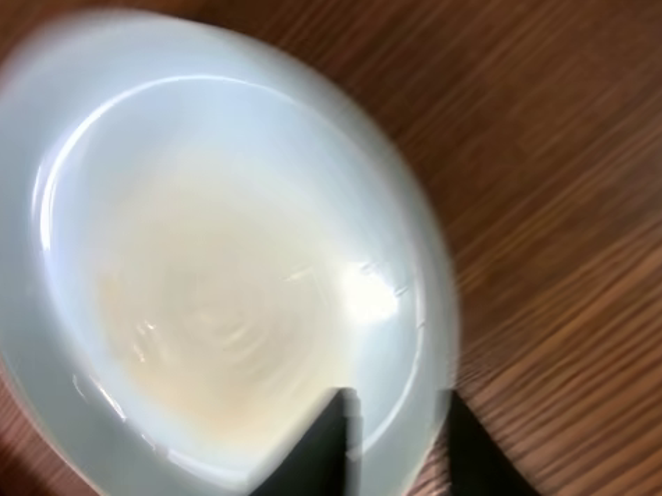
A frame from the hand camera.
Q1. For alignment with the plate at pixel <194, 275>, what lateral step should the arm take? Use centimetres.
A1. 8 to the left

Q2. Camera-to-plate at pixel <194, 275> range? Use centimetres.
A2. 17

